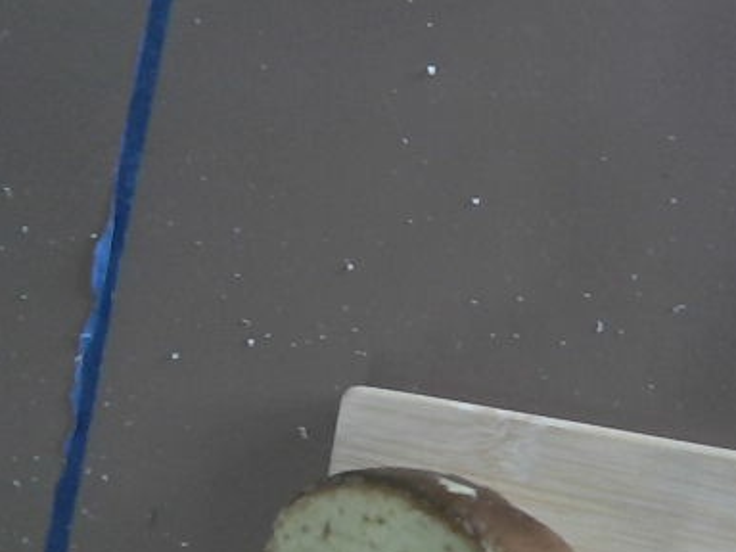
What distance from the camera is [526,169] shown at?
25.1 centimetres

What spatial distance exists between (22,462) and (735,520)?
247mm

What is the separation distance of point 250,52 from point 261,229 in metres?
0.060

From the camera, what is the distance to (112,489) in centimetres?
30.6

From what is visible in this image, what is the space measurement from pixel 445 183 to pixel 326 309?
53 mm

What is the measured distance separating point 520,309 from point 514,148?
0.153 ft

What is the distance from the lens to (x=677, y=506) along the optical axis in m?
0.203

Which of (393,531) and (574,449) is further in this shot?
(574,449)

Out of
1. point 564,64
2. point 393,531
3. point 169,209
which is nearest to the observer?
point 393,531

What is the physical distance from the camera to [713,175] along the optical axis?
0.225 meters

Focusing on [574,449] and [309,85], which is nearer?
[574,449]

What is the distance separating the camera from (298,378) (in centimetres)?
27.7

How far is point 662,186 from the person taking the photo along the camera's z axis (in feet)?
0.758

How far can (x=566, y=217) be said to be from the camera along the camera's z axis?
0.796 ft

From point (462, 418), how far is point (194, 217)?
12.4cm

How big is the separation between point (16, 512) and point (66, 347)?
0.062 m

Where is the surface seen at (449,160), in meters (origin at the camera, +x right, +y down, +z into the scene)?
(0.024, -0.034, 0.264)

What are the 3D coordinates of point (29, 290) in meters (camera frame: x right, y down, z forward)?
(-0.122, 0.006, 0.338)

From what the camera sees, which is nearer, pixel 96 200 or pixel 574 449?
pixel 574 449

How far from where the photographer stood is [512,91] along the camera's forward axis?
257 millimetres

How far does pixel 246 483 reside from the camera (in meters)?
0.280

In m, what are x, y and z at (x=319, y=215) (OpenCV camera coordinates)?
(-0.015, -0.019, 0.283)

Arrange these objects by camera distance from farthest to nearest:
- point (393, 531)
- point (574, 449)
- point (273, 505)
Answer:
point (273, 505)
point (574, 449)
point (393, 531)
